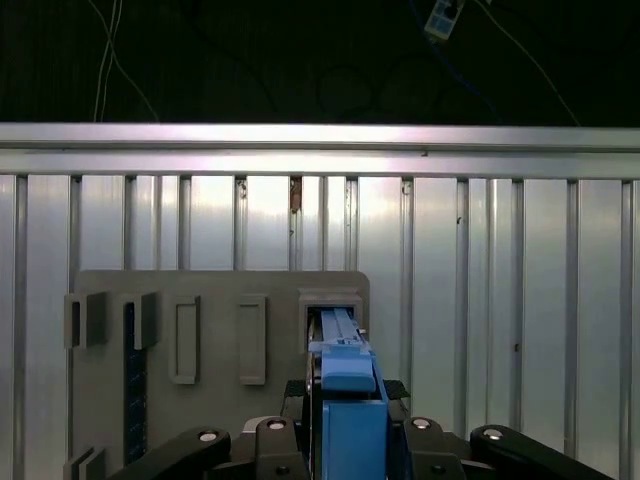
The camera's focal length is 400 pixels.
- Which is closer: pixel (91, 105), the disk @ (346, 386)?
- The disk @ (346, 386) is the nearer one.
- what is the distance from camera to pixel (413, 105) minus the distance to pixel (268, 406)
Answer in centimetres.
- 84.8 centimetres behind.
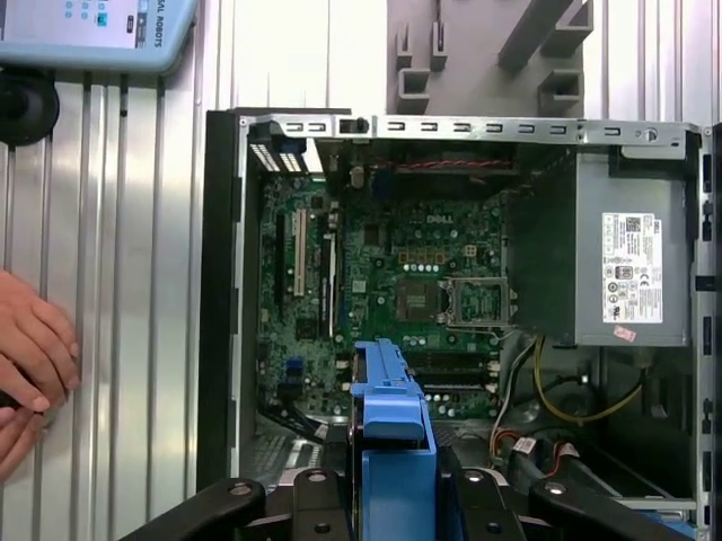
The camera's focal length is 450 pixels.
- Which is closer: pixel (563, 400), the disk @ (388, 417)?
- The disk @ (388, 417) is the nearer one.
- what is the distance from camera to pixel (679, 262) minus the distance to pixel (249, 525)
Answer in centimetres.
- 21.0 centimetres behind.
